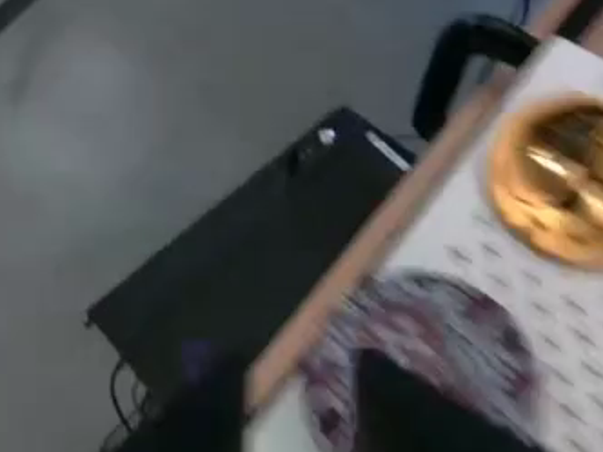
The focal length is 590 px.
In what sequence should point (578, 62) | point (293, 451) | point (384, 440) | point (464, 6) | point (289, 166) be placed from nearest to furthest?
point (384, 440), point (293, 451), point (578, 62), point (289, 166), point (464, 6)

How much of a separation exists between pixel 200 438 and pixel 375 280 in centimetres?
14.1

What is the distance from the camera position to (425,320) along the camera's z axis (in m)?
0.198

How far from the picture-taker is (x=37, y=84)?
1421 mm

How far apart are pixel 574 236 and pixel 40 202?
1283 mm

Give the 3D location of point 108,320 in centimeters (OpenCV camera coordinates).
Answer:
(-24.3, 11.8, 71.0)

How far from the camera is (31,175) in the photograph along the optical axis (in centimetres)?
131.8

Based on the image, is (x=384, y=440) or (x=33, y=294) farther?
(x=33, y=294)

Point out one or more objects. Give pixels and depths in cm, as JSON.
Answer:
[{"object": "flat purple candle", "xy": [440, 342], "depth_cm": 19.6}]

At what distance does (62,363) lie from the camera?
114.1 centimetres

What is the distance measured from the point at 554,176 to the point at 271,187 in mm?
613

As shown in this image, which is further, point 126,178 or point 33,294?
point 126,178

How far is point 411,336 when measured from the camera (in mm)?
196

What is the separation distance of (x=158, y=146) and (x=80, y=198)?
216 mm

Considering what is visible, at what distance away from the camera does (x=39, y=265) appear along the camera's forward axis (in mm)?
1227

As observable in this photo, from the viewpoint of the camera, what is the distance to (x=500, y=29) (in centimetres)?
40.4

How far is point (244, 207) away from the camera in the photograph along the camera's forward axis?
2.592 feet

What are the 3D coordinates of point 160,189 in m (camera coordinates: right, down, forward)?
(-0.320, -0.081, 1.312)
